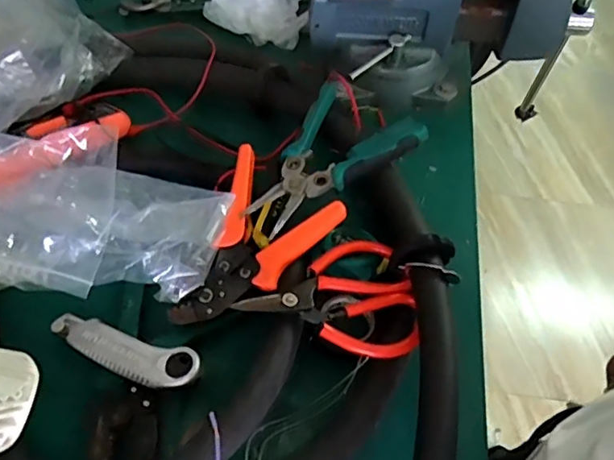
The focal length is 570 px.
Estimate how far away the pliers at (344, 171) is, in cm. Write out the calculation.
Edges: (255, 237), (425, 125)
Actual size parallel to the image plane ≈ 20.2 cm
Apparent size = √((425 - 255)² + (237 - 125)²) = 204 px
Distance = focal length · actual size / apparent size = 570 · 20.2 / 204 = 56.4 cm
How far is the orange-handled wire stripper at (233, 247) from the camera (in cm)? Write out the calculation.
Edges: (249, 144), (172, 323)
Actual size parallel to the image plane ≈ 18.4 cm
Apparent size = √((249 - 172)² + (323 - 144)²) = 195 px
Distance = focal length · actual size / apparent size = 570 · 18.4 / 195 = 53.8 cm
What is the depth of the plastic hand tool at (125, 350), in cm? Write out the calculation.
Edges: (50, 328), (200, 374)
Actual size parallel to the image plane ≈ 13.7 cm
Apparent size = √((200 - 50)² + (374 - 328)²) = 157 px
Distance = focal length · actual size / apparent size = 570 · 13.7 / 157 = 49.7 cm
